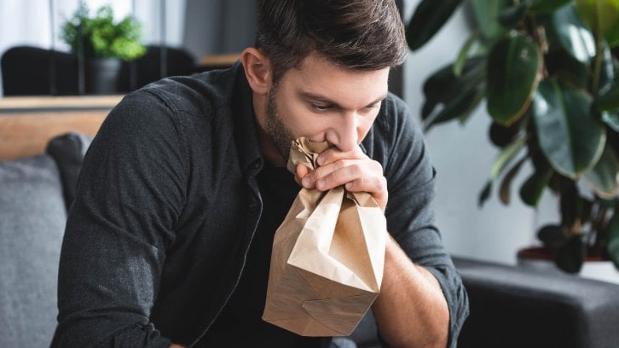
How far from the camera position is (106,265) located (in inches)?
40.3

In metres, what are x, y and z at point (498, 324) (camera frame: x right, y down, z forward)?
(0.38, 0.30, 1.63)

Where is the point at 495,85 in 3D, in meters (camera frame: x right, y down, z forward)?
(0.43, -0.20, 1.86)

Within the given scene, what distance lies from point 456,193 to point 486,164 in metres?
0.15

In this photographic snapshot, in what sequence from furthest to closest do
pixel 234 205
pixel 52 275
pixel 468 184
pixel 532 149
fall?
pixel 468 184, pixel 532 149, pixel 52 275, pixel 234 205

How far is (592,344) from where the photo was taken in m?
1.47

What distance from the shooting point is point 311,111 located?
1100 millimetres

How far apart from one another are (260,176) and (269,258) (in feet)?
0.42

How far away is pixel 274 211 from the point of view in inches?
48.5

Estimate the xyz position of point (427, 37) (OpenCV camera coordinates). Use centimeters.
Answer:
(29, -33, 197)

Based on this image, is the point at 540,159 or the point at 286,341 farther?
the point at 540,159

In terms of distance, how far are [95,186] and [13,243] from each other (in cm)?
46

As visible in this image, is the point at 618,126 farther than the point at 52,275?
Yes

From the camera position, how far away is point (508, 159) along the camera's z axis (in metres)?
2.25

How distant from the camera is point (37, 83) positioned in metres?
2.58

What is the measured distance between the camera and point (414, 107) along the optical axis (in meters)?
2.33

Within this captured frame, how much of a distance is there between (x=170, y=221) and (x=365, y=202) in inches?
10.5

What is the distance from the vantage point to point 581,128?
1.83 m

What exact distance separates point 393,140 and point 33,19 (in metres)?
2.85

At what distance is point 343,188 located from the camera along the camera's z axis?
107cm

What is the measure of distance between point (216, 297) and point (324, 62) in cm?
38

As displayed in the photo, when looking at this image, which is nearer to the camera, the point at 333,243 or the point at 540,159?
the point at 333,243

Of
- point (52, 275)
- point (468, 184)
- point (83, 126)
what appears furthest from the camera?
point (468, 184)
